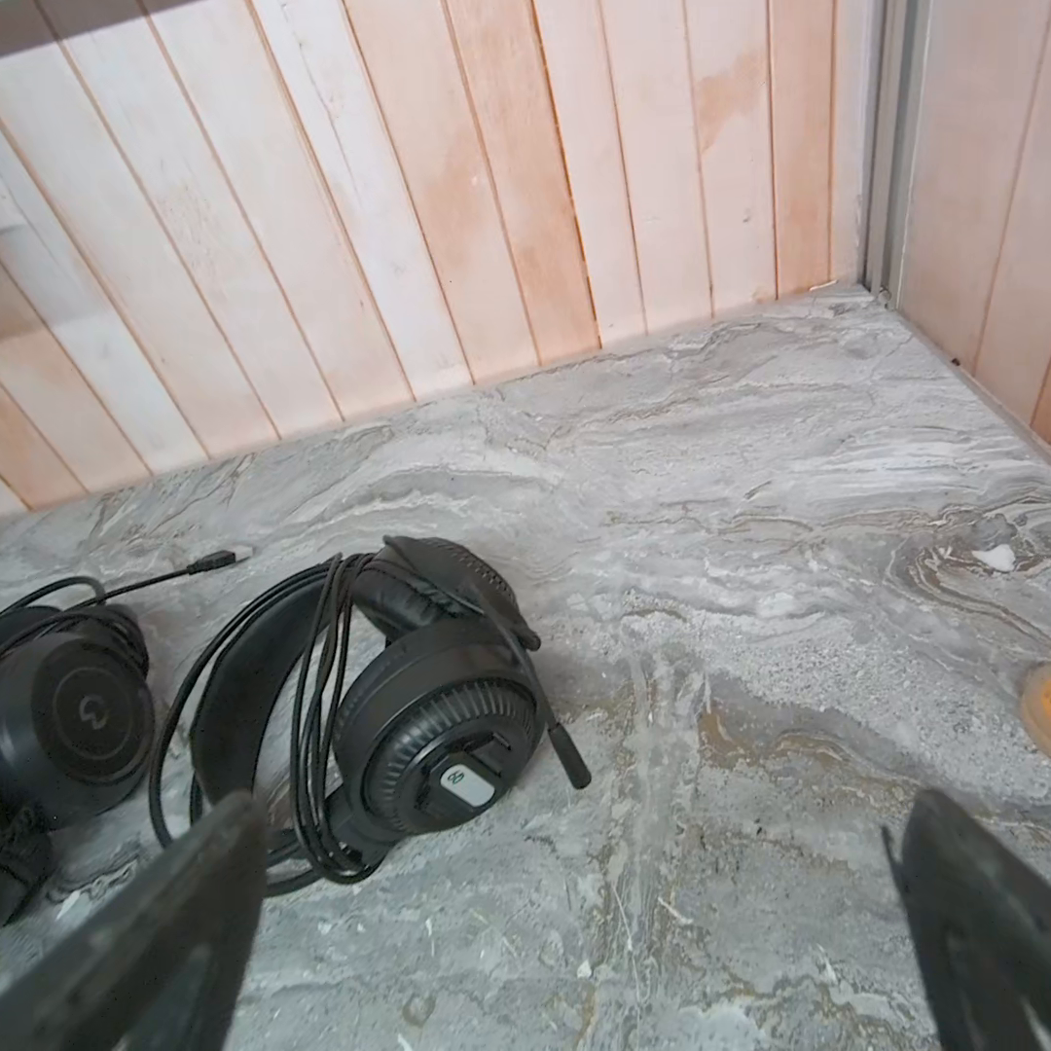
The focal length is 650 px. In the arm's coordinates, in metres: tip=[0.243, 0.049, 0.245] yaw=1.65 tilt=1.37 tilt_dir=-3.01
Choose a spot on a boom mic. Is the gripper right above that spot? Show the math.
Boom mic: pixel (561, 748)
Spot straight below the gripper: below the picture
Offset right in the picture ≈ -0.057 m
Offset up in the picture ≈ 0.126 m
Picture right, in the arm's axes = (cos(yaw), sin(yaw)) = (cos(1.65), sin(1.65)) = (-0.079, 0.997)
Picture up, in the arm's axes = (-sin(yaw), cos(yaw)) = (-0.997, -0.079)
Move = offset right × picture right + offset up × picture up = -0.057 × (-0.079, 0.997) + 0.126 × (-0.997, -0.079) = (-0.121, -0.067) m
Goal = tip + move = (0.243, 0.049) + (-0.121, -0.067) = (0.122, -0.018) m
Length of the move = √((-0.121)² + (-0.067)²) = 0.138 m
Lined up (within 0.02 m)? 0.138 ≥ 0.02, so no
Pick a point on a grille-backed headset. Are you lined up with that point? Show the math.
Grille-backed headset: pixel (424, 729)
Spot straight below the gripper: below the picture
Offset right in the picture ≈ -0.102 m
Offset up in the picture ≈ 0.108 m
Picture right, in the arm's axes = (cos(yaw), sin(yaw)) = (cos(1.65), sin(1.65)) = (-0.079, 0.997)
Picture up, in the arm's axes = (-sin(yaw), cos(yaw)) = (-0.997, -0.079)
Move = offset right × picture right + offset up × picture up = -0.102 × (-0.079, 0.997) + 0.108 × (-0.997, -0.079) = (-0.100, -0.110) m
Goal = tip + move = (0.243, 0.049) + (-0.100, -0.110) = (0.143, -0.061) m
Length of the move = √((-0.100)² + (-0.110)²) = 0.149 m
Lined up (within 0.02 m)? 0.149 ≥ 0.02, so no
